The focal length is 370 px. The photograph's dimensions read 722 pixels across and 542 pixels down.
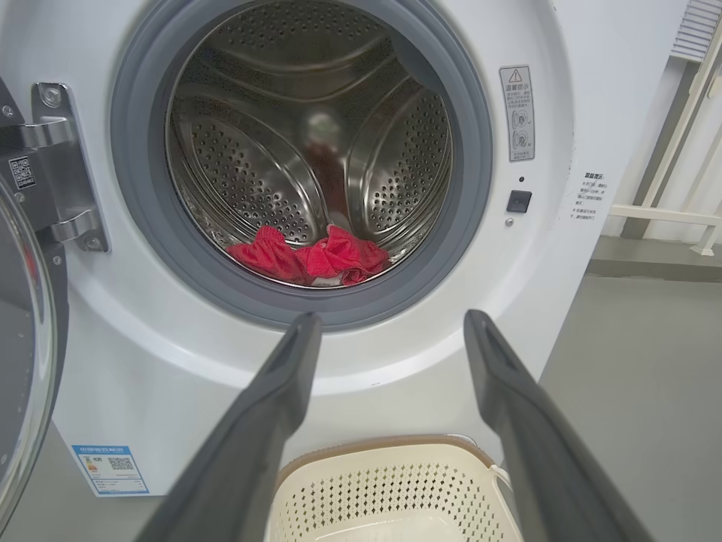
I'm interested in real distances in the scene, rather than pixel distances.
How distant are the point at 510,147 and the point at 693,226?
4.898 feet

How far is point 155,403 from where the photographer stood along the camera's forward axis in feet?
1.44

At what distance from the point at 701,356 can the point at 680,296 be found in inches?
13.19

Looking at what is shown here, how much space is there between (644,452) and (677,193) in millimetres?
1091

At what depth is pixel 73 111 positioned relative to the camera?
29.6 centimetres

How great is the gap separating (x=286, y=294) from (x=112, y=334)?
177 millimetres

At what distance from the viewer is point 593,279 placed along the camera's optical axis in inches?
46.84

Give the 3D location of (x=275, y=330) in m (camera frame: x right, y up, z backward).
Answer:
(-0.096, -0.068, -0.424)

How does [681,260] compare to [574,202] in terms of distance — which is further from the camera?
[681,260]

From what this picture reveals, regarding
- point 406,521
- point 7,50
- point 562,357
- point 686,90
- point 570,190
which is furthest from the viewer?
point 686,90

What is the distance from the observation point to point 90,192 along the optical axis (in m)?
0.33

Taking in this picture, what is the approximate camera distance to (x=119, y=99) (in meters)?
0.29

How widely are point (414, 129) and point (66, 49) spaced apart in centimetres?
43.9

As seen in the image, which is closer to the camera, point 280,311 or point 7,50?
point 7,50

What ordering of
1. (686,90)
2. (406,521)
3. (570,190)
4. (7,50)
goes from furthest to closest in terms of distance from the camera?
(686,90), (406,521), (570,190), (7,50)

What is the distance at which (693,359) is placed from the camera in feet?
2.84

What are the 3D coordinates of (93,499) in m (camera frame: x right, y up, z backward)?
(-0.383, -0.328, -0.542)

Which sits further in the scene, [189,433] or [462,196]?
[189,433]

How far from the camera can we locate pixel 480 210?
0.36 meters

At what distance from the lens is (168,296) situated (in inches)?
15.37

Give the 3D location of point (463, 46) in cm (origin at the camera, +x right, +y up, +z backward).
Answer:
(8.5, 18.7, -29.1)

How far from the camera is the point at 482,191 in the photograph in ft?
1.16

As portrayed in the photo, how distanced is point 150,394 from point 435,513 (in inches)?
16.46
